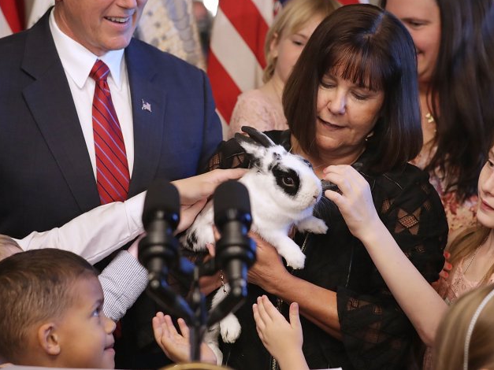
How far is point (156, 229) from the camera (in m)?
1.39
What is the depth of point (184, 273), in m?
1.37
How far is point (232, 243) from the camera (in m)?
1.38
